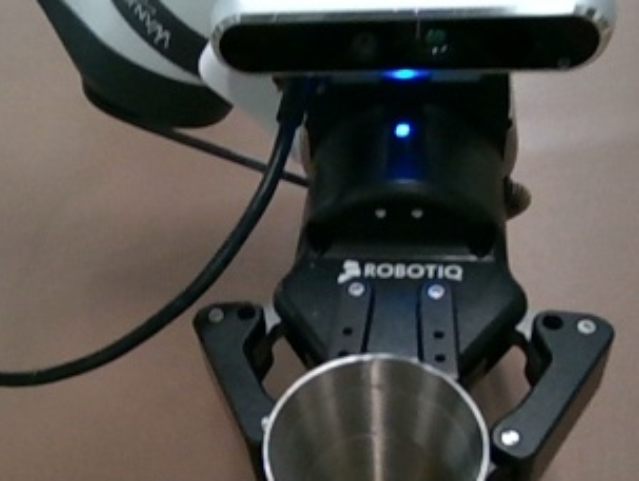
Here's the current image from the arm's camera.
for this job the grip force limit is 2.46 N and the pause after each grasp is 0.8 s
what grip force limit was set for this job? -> the grip force limit is 2.46 N.
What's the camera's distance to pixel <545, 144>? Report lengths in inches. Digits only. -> 21.0
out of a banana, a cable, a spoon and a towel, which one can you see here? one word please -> cable
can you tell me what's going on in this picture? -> a black robotic gripper with blue lights on it is shown up close, with its two fingers on either side of a round shiny metal rim. there's a silver and black bar-shaped device above it and a black cable curving off to the left. the background is a plain brownish surface.
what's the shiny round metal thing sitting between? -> the two gripper fingers
